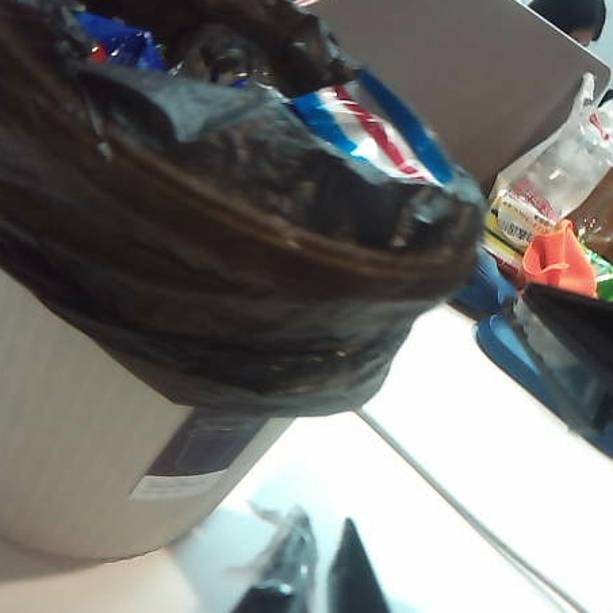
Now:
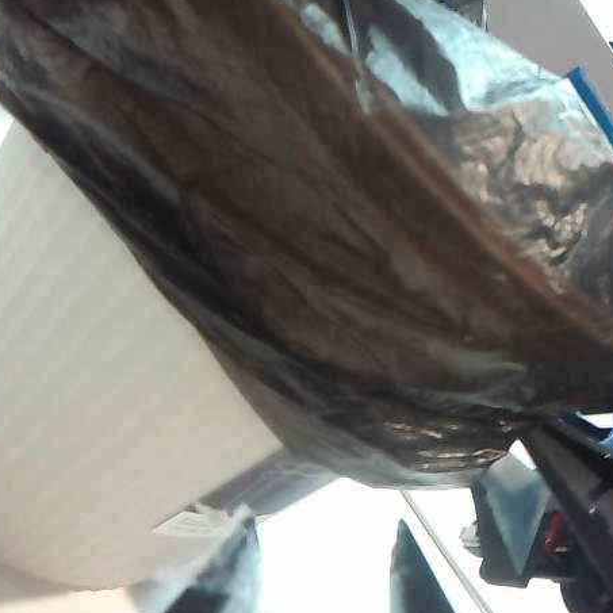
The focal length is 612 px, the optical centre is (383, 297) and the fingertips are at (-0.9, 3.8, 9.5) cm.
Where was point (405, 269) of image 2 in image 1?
[183, 255]
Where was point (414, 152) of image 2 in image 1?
[159, 177]
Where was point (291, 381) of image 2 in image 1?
[150, 351]
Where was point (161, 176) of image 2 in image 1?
[22, 231]
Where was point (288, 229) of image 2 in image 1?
[112, 246]
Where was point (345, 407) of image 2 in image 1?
[194, 361]
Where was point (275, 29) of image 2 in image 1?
[45, 123]
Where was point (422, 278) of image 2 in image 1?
[196, 258]
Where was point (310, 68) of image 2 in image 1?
[72, 142]
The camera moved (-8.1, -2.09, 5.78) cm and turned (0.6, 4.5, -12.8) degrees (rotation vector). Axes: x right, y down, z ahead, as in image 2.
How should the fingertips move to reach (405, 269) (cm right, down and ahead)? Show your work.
In image 1: (183, 255)
Lens distortion: small
Corrected for the turn = (183, 255) rotated by (-0.6, -4.5, 12.8) degrees = (143, 210)
Parallax in x = 143 - 405 = -262 px
Pixels from centre = 143 - 383 = -240 px
Depth = (focal length * move right - pixels from centre * move ahead) / parallax = (612 * (-8.1) - (-240) * 5.78) / (-262) = (-4957.2 - (-1387.2)) / (-262) = -3570 / (-262) = 13.6 cm
Right of the camera = (x - centre x) * depth / focal length = (405 - 383) * 13.6 / 612 = 0.5 cm
Down from the camera = (y - centre y) * depth / focal length = (269 - 297) * 13.6 / 612 = -0.6 cm
Offset = (right, down, depth) - fingertips = (0.5, -0.6, 13.6) - (-0.9, 3.8, 9.5) = (1.4, -4.4, 4.1) cm
Would closing now pinch that exact spot? no
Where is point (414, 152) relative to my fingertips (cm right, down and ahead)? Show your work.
In image 1: (159, 177)
Lens distortion: small
Corrected for the turn = (159, 177) rotated by (-0.6, -4.5, 12.8) degrees = (137, 127)
Parallax in x = 137 - 414 = -277 px
Pixels from centre = 137 - 383 = -246 px
Depth = (focal length * move right - pixels from centre * move ahead) / parallax = (612 * (-8.1) - (-246) * 5.78) / (-277) = (-4957.2 - (-1421.88)) / (-277) = -3535.32 / (-277) = 12.8 cm
Right of the camera = (x - centre x) * depth / focal length = (414 - 383) * 12.8 / 612 = 0.6 cm
Down from the camera = (y - centre y) * depth / focal length = (152 - 297) * 12.8 / 612 = -3.0 cm
Offset = (right, down, depth) - fingertips = (0.6, -3.0, 12.8) - (-0.9, 3.8, 9.5) = (1.5, -6.8, 3.3) cm
Would closing now pinch that exact spot? no
